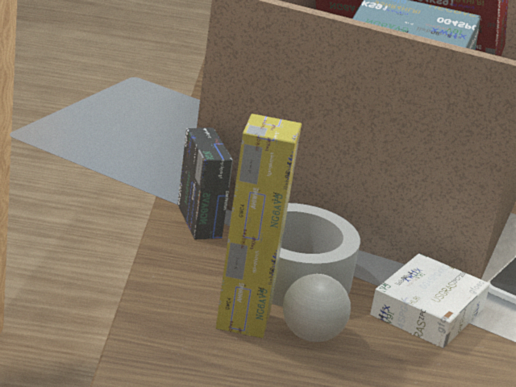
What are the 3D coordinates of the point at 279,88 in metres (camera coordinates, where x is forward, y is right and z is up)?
(1.116, 0.020, 0.098)

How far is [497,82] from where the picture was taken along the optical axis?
40.83 inches

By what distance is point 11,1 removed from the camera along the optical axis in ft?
5.828

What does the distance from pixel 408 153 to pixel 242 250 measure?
0.704 feet

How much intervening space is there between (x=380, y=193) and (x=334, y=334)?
0.184m

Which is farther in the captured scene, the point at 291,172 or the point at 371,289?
the point at 371,289

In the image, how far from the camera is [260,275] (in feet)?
3.193

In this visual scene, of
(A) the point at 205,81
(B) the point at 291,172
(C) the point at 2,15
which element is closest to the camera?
(B) the point at 291,172

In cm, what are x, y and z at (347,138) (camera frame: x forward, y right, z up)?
(111.1, 8.3, 5.1)

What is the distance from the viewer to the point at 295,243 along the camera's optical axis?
1120mm

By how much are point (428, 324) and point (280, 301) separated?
13.0 centimetres

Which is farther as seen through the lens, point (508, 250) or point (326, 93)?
point (508, 250)

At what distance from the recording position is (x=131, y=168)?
124.1cm

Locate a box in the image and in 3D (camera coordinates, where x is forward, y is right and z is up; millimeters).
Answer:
(204, 183), at (1101, -49, 9)

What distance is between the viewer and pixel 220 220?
1.126 m

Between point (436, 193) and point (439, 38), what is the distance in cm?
16.5

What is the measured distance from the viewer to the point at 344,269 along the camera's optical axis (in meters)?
1.048

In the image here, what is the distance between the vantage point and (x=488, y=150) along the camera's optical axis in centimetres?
106.5
